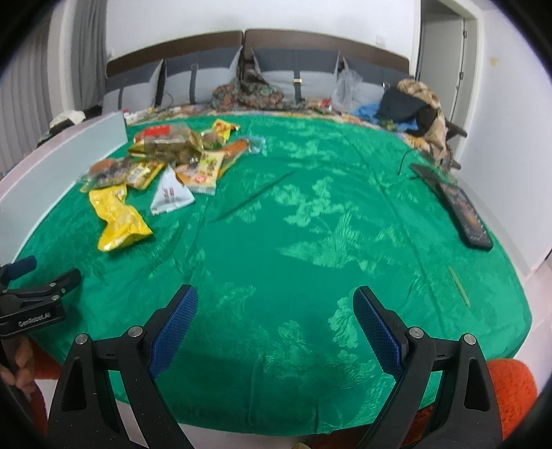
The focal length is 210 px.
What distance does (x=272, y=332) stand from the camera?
144 mm

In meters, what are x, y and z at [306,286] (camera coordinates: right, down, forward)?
(0.029, 0.049, 0.176)

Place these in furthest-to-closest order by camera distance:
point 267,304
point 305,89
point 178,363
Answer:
point 305,89 → point 267,304 → point 178,363

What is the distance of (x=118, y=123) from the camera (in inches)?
15.88

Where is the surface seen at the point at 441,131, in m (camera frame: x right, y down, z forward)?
(0.962, -0.555, 0.838)

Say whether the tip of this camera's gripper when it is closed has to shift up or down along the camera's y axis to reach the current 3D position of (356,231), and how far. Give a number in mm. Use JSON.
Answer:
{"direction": "up", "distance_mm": 33}

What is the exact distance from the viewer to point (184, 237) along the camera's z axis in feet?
0.70

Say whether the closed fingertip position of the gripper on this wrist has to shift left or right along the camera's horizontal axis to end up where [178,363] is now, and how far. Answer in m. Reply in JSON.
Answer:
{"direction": "left", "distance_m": 0.068}

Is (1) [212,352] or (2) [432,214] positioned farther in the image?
(2) [432,214]

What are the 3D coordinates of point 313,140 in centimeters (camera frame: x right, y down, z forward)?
(9.1, -20.2, 45.3)

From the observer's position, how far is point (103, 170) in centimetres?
25.9

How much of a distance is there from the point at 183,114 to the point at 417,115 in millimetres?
1382

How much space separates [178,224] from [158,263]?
5.7 cm

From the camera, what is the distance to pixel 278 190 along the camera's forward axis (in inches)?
11.20

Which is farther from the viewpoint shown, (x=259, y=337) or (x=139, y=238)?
(x=139, y=238)

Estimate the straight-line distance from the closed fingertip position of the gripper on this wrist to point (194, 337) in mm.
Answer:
74

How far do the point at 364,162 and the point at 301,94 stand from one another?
1.05 meters

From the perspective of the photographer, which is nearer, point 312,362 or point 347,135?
point 312,362

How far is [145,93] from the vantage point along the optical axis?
111.9 centimetres

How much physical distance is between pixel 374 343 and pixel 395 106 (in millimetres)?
1417

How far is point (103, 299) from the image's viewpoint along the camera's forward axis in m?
0.14

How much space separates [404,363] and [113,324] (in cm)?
20.0

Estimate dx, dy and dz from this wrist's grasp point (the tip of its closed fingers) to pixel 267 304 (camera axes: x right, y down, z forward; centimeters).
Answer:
(-0.5, 2.3, 3.3)

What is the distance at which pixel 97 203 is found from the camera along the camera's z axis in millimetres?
222

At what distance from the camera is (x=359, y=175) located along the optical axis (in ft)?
1.10

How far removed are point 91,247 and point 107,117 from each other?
40.0 cm

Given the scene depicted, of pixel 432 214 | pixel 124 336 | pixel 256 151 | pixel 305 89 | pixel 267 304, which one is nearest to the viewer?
pixel 124 336
